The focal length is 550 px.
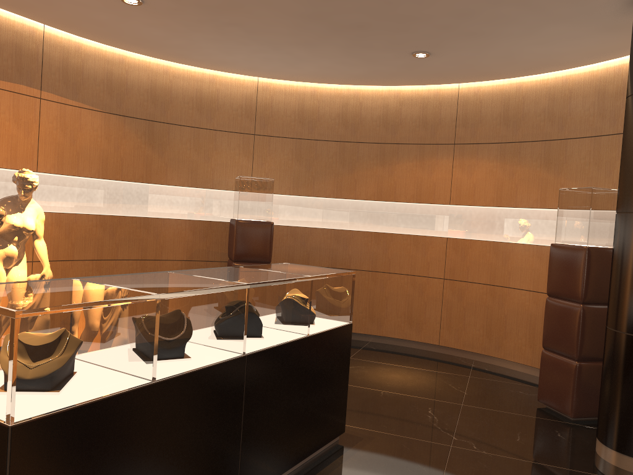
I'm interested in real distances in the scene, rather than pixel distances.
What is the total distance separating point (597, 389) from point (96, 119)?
5677 mm

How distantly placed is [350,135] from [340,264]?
1699mm

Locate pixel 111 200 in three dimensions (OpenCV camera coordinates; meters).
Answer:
(-2.35, -0.43, 6.29)

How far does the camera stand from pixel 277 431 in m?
3.17

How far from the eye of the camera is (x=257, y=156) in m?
7.12

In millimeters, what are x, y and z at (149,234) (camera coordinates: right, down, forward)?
(-2016, -34, 6609)

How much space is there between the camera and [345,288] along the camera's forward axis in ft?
12.5

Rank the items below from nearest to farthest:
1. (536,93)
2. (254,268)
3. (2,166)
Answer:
(254,268) → (2,166) → (536,93)

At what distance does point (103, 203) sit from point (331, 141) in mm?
2921

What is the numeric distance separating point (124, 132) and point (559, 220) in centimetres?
475

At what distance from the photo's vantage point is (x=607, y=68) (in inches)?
215

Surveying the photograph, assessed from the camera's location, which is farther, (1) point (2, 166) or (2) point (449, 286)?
(2) point (449, 286)

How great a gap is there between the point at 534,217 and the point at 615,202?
1.42 metres

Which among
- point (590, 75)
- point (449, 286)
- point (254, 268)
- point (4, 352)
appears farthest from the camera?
point (449, 286)

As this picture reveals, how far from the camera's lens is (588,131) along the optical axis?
221 inches

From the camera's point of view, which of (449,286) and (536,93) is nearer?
(536,93)

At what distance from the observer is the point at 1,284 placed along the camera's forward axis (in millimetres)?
2275

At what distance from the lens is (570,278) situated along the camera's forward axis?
4.73 metres

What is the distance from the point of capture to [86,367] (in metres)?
2.01

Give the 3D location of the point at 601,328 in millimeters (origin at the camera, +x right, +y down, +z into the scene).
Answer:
(2421, 774, 4652)

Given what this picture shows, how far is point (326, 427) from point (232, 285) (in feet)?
4.97

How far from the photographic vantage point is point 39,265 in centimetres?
570

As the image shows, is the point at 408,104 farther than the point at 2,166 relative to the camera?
Yes
